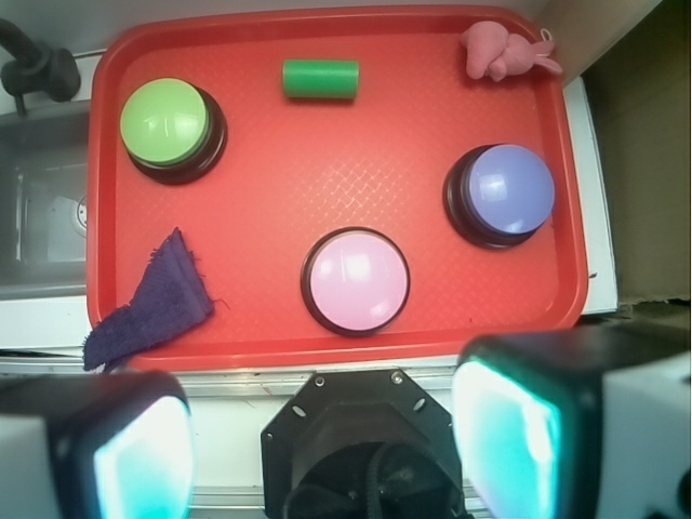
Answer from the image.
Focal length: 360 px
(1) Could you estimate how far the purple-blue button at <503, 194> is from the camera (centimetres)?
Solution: Roughly 27.4 cm from the viewpoint.
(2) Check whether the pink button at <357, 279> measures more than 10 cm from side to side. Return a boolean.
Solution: false
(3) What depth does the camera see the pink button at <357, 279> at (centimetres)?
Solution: It's about 26.8 cm away.
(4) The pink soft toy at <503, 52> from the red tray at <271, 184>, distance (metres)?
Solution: That's roughly 0.223 m.
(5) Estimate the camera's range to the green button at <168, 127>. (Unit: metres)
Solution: It's 0.274 m away.
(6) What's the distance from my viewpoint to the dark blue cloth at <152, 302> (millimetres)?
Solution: Close to 283 mm.
